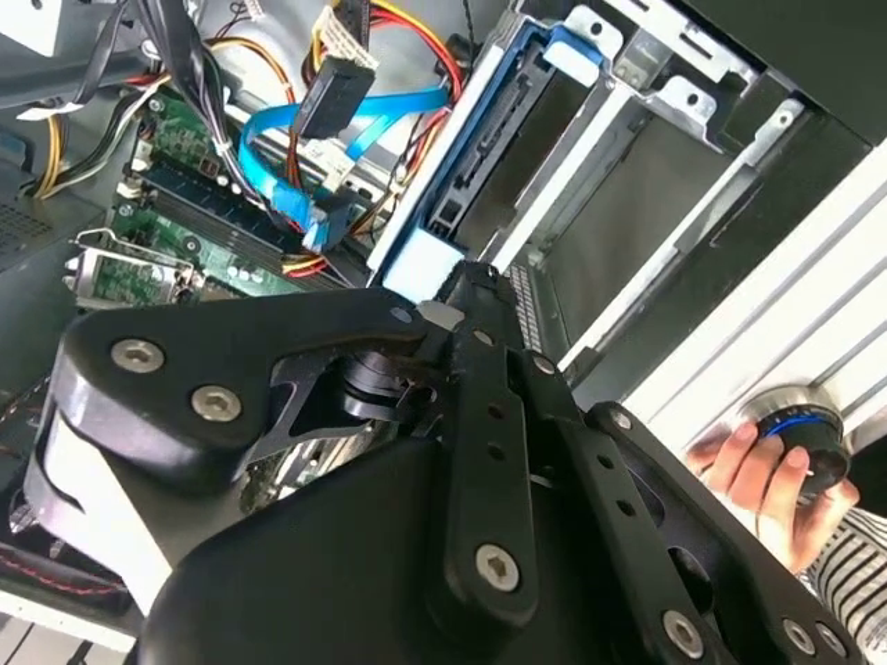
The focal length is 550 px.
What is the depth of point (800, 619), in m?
0.082
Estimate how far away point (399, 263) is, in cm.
19.8
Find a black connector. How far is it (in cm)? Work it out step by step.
Pixel: (340, 86)
Endpoints: (314, 137), (353, 62)
Span in pixels = sqrt((353 - 314)**2 + (137 - 62)**2) = 85 px
Physical span ~ 2.4 cm
Distance from the camera = focal length * physical span / span in pixels = 550 * 2.4 / 85 = 15.5 cm
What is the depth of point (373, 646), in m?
0.055
